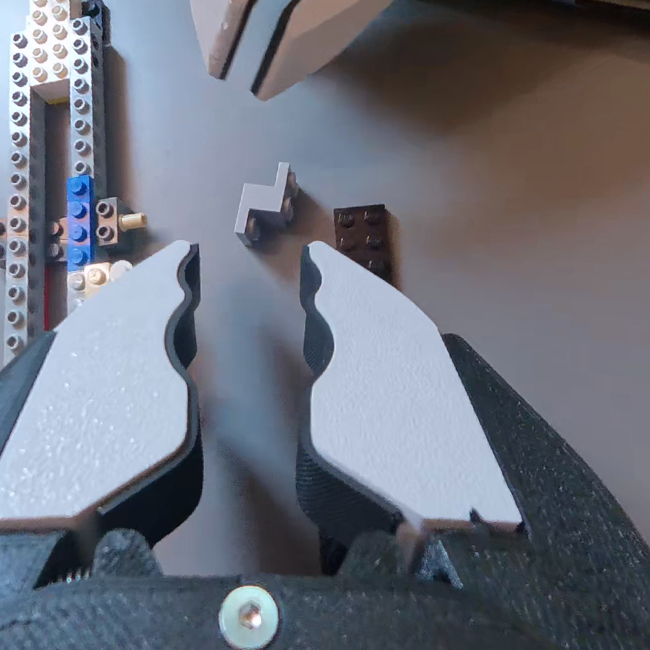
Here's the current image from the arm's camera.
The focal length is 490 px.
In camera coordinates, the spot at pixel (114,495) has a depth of 64 mm.
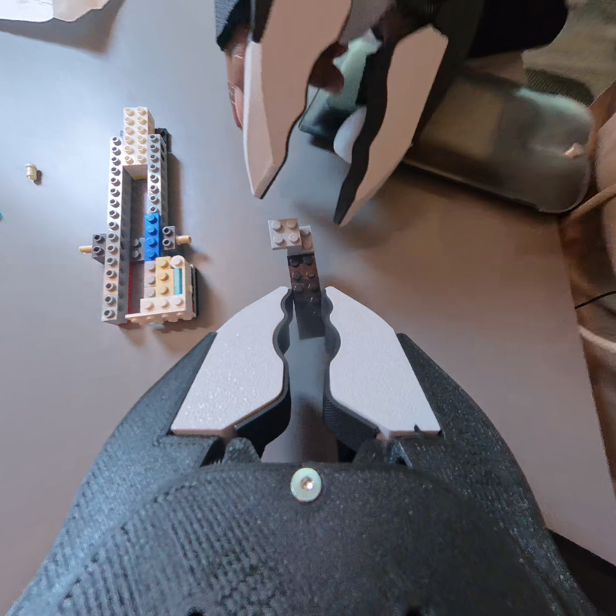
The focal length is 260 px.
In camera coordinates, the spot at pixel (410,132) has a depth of 134 mm.
